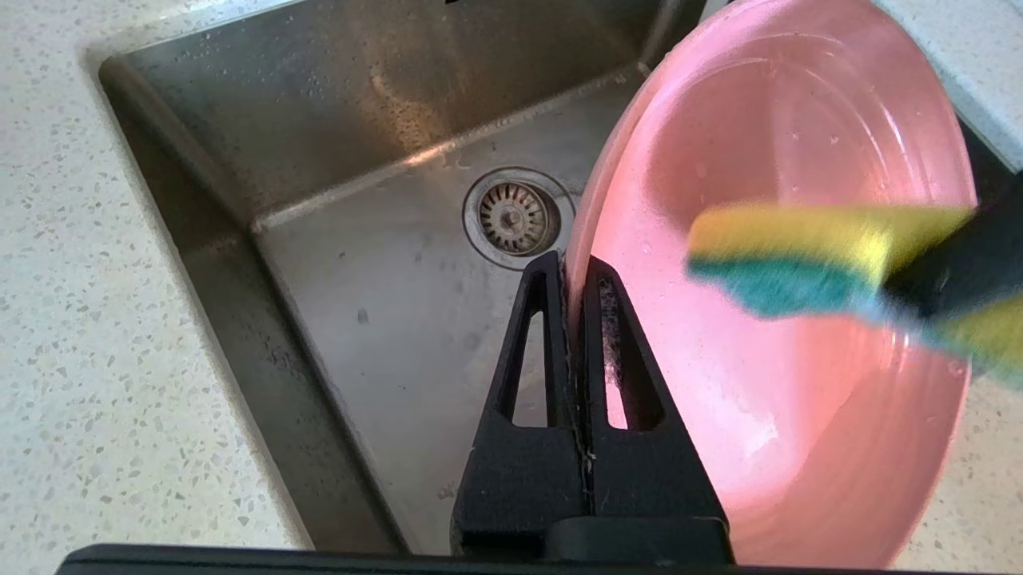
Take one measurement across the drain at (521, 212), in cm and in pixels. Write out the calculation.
Real span ~ 11.2 cm
Opposite edges: (469, 238), (565, 191)
Apparent span = sqrt((565 - 469)**2 + (238 - 191)**2) = 107 px
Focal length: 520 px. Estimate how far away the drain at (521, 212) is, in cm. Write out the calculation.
Depth = focal length * real span / apparent span = 520 * 11.2 / 107 = 54.4 cm
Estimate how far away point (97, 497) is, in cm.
20.2
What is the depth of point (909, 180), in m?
0.206
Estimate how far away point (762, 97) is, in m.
0.185
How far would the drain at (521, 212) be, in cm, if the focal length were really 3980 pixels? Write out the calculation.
Depth = focal length * real span / apparent span = 3980 * 11.2 / 107 = 416.6 cm
